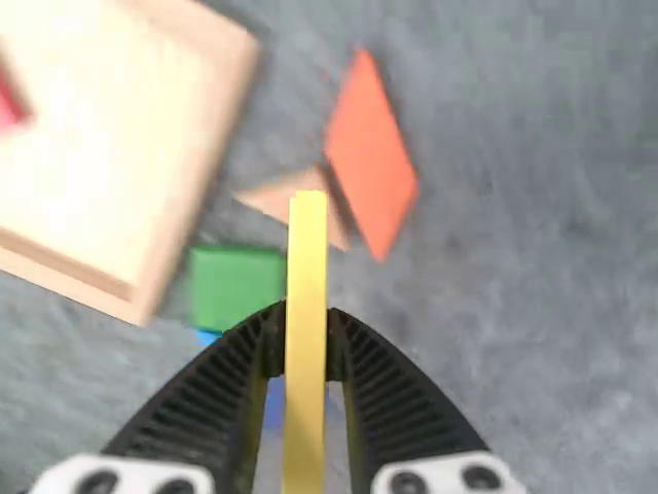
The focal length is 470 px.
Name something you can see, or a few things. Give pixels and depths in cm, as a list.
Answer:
- green square (234,289): 19.9 cm
- orange parallelogram (370,154): 17.6 cm

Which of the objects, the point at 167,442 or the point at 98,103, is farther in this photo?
the point at 98,103

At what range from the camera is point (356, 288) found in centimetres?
20.3

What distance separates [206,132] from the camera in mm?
174

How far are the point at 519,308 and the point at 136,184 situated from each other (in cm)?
17.0

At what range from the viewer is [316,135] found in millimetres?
177

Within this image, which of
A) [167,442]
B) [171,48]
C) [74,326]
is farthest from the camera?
[74,326]

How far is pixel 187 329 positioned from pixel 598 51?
19.7cm

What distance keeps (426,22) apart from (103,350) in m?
0.193

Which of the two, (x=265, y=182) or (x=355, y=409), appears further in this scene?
(x=265, y=182)

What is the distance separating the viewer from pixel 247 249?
19.5 cm

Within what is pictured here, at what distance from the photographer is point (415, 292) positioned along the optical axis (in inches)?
8.04

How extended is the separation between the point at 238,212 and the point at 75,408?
13.2 centimetres

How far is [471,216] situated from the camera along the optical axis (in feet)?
0.625

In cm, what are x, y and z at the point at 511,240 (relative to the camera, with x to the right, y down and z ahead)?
(7.8, -0.1, 19.5)

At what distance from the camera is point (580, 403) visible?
228mm

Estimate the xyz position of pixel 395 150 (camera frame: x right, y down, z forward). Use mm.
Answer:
(27, -34, 176)

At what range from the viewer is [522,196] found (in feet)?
0.614
